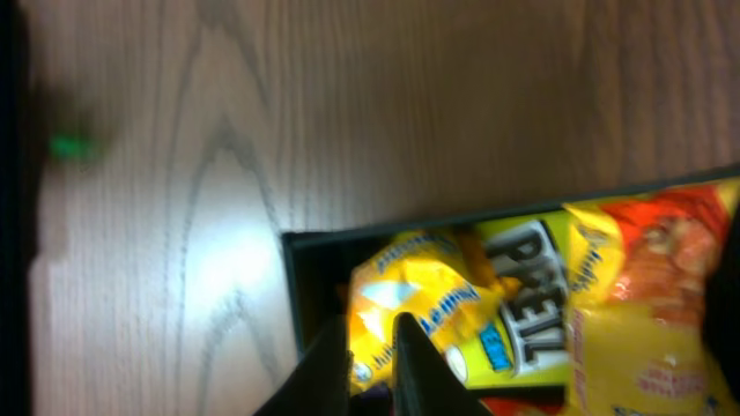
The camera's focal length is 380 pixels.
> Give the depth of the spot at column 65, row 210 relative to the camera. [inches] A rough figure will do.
Approx. 10 inches.
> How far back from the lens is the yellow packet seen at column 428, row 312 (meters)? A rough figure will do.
Approx. 0.14 meters.
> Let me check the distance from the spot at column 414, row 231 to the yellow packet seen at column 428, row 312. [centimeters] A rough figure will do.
Approx. 3 centimeters.
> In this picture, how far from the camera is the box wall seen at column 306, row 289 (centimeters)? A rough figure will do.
Approx. 15 centimeters.
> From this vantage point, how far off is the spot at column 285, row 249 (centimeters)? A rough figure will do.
Approx. 14 centimeters.
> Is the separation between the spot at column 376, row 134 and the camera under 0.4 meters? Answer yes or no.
Yes.
